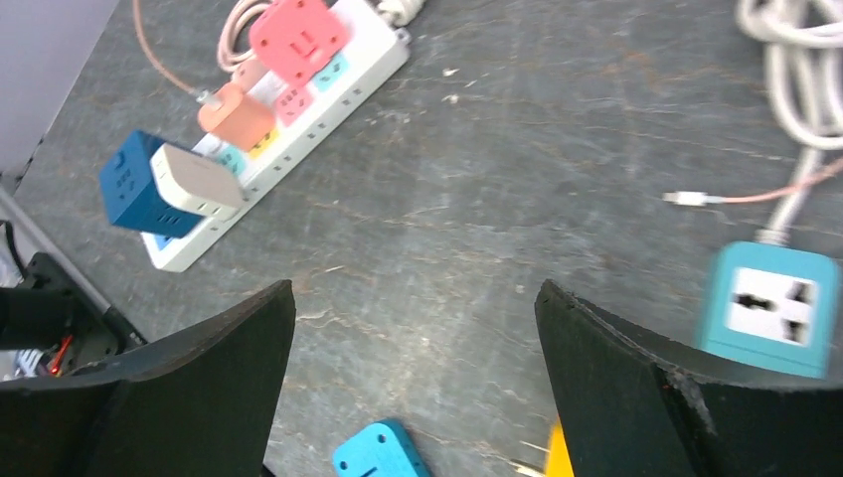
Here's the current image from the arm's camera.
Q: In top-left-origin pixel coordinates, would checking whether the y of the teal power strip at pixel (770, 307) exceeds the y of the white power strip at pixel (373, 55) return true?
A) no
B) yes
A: B
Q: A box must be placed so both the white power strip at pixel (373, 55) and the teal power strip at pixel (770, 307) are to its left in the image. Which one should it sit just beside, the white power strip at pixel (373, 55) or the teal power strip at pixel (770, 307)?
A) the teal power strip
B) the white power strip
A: A
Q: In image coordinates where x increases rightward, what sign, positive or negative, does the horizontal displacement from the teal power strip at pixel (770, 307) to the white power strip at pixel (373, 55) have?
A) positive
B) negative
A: B
